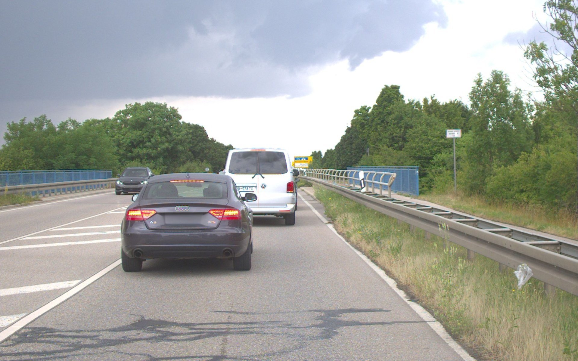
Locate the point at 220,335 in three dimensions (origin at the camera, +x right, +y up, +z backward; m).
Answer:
(-0.60, -1.43, -9.35)

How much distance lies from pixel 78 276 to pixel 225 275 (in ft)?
6.65

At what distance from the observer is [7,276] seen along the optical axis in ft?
46.7

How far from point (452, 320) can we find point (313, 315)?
1687mm

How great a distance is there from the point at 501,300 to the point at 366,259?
266 inches

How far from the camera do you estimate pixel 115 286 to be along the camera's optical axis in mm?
13071

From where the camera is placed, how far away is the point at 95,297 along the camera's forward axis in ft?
39.5

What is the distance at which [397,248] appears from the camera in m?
16.2

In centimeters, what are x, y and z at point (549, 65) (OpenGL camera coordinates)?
(635, 267, -2495)

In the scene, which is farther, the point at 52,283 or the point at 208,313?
the point at 52,283

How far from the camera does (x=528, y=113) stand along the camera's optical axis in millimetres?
37038

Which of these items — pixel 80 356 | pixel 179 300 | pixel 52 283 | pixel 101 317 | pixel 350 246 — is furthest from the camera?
pixel 350 246

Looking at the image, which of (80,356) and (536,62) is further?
(536,62)

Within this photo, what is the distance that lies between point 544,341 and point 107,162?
6475 centimetres

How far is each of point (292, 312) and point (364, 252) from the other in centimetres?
713

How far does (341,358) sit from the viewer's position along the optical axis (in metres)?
8.27

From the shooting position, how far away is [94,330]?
959 cm

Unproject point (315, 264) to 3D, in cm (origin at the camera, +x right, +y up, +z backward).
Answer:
(44, -134, -1584)

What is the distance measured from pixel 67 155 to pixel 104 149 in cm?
253

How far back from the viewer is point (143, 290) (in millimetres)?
13158

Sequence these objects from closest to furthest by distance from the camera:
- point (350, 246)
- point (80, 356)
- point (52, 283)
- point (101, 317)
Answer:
point (80, 356) → point (101, 317) → point (52, 283) → point (350, 246)

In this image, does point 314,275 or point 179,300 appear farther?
point 314,275

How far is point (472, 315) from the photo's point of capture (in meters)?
8.96
